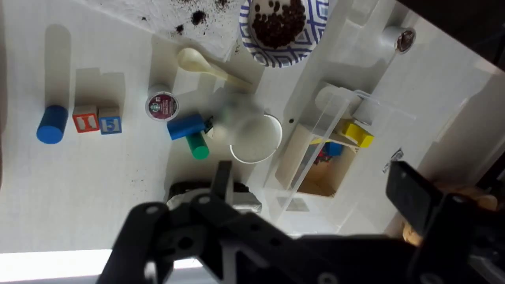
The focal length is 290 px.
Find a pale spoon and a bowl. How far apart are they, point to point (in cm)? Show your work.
Pale spoon: at (197, 62), depth ≈ 45.7 cm
Bowl: at (315, 28), depth ≈ 47.5 cm
Difference across the image ≈ 20.0 cm
Depth difference = 47.5 − 45.7 = 1.8 cm
Total distance = √(difference across the image² + depth difference²) = √(20.0² + 1.8²) = 20.1 cm
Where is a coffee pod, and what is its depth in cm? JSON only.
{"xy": [161, 106], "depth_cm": 43.5}
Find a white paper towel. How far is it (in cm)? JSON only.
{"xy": [130, 12], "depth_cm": 39.6}
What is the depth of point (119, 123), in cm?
44.1
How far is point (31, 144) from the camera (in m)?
0.438
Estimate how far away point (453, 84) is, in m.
0.720
